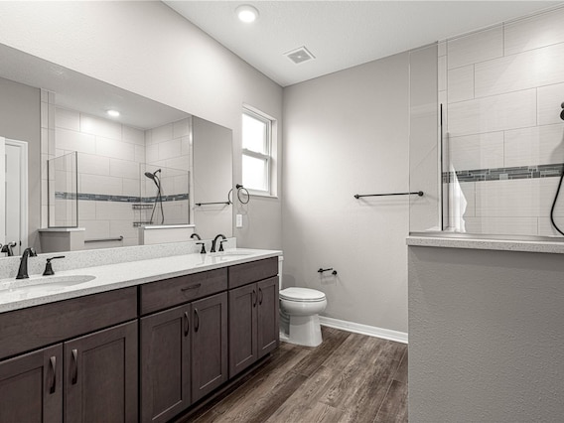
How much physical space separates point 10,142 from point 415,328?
2097mm

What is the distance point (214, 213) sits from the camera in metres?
2.67

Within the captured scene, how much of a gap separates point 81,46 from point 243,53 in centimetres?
146

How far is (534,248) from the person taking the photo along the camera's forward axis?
1051mm

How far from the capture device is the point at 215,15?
7.65 ft

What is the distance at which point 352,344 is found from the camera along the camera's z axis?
2740 mm

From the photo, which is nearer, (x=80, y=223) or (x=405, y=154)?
(x=80, y=223)

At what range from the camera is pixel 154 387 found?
1526 mm

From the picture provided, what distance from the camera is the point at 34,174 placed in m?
1.59

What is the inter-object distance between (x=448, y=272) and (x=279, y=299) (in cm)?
174

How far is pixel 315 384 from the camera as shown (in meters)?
2.07

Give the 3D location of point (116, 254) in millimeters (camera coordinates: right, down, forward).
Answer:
(-1050, 274, 1938)

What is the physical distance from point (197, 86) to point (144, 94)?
52 centimetres

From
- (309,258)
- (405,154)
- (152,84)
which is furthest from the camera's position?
(309,258)

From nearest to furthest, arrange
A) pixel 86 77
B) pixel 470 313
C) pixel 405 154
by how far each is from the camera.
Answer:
pixel 470 313 → pixel 86 77 → pixel 405 154

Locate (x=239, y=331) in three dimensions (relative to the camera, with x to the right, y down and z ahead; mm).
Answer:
(-290, 822, 2084)

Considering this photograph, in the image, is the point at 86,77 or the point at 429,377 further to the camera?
the point at 86,77

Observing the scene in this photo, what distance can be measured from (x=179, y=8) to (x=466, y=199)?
2.34 m

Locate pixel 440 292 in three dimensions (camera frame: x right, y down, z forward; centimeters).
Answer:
(65, 33, 122)

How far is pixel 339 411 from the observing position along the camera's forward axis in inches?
70.1

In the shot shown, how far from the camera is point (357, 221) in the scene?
10.00 ft

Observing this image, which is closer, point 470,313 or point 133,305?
point 470,313

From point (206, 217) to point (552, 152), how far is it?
88.1 inches
